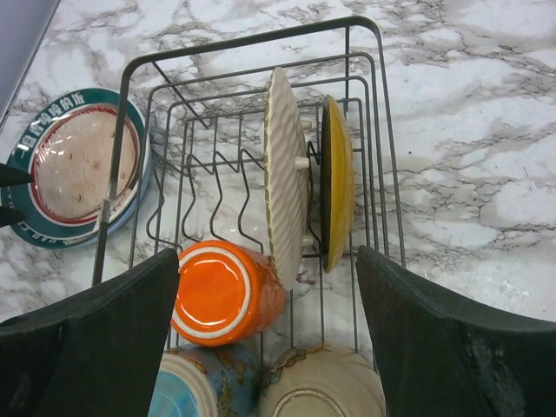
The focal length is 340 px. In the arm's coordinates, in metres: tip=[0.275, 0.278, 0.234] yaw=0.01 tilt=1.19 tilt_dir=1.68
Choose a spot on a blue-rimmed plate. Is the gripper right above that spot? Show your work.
Blue-rimmed plate: at (64, 147)
Where the gripper would land: (328, 291)
Error right in the image ~ -0.333 m
Error up in the image ~ 0.193 m
Image right, in the arm's axes = (cos(yaw), sin(yaw)) = (cos(0.01), sin(0.01)) = (1.000, 0.010)
Image up, in the arm's axes = (-sin(yaw), cos(yaw)) = (-0.010, 1.000)
Move = error right * image right + error up * image up = -0.333 * (1.000, 0.010) + 0.193 * (-0.010, 1.000) = (-0.335, 0.190) m
Target = tip + move = (0.275, 0.278) + (-0.335, 0.190) = (-0.060, 0.468) m
Length of the move = sqrt((-0.335)**2 + 0.190**2) = 0.385 m
Lined up (within 0.02 m)? 0.385 >= 0.02, so no
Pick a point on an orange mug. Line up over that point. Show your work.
Orange mug: at (230, 297)
Where the gripper would land: (328, 291)
Error right in the image ~ -0.061 m
Error up in the image ~ -0.010 m
Image right, in the arm's axes = (cos(yaw), sin(yaw)) = (cos(0.01), sin(0.01)) = (1.000, 0.010)
Image up, in the arm's axes = (-sin(yaw), cos(yaw)) = (-0.010, 1.000)
Move = error right * image right + error up * image up = -0.061 * (1.000, 0.010) + (-0.010) * (-0.010, 1.000) = (-0.061, -0.011) m
Target = tip + move = (0.275, 0.278) + (-0.061, -0.011) = (0.214, 0.267) m
Length of the move = sqrt((-0.061)**2 + (-0.011)**2) = 0.062 m
Lined up to begin with (within 0.02 m)? 0.062 >= 0.02, so no
